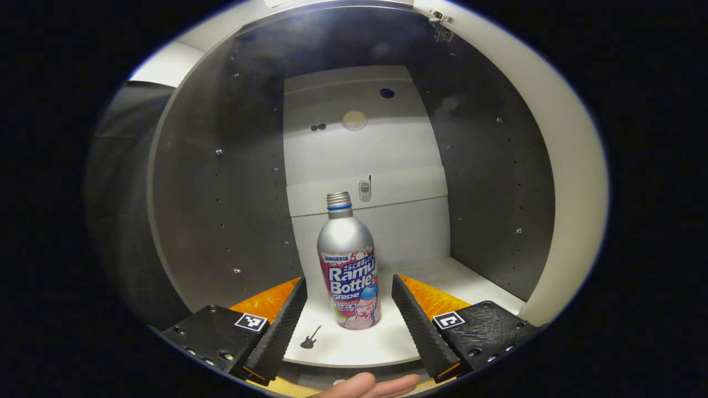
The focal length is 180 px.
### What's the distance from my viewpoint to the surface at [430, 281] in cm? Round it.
27

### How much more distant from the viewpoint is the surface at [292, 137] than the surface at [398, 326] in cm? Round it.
17

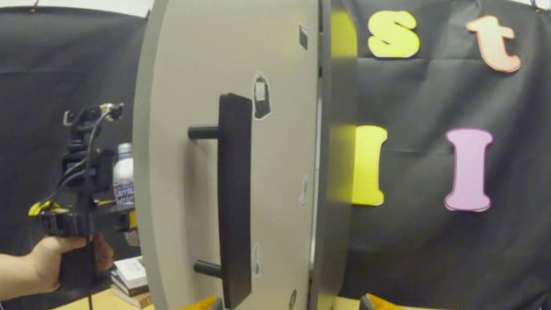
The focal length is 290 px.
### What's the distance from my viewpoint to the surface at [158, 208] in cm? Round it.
15

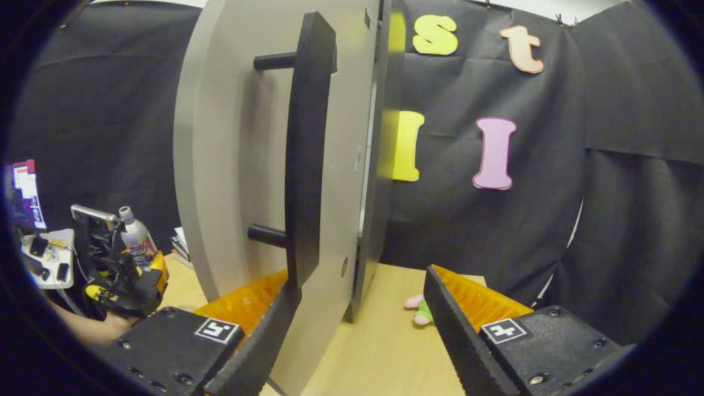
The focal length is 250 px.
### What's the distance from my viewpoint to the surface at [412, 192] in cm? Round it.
86

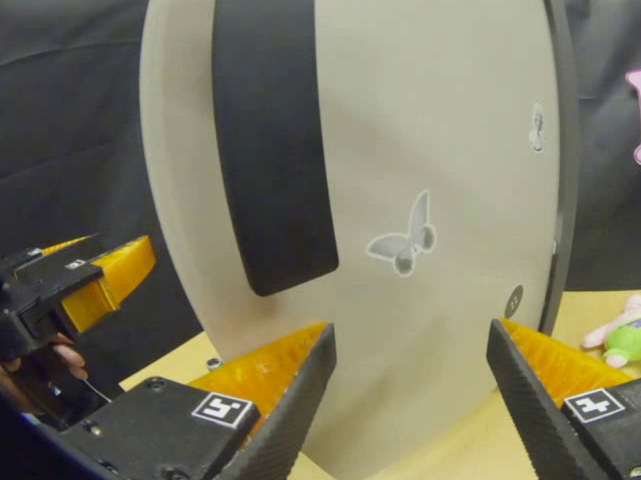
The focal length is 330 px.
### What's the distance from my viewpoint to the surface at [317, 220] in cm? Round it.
14

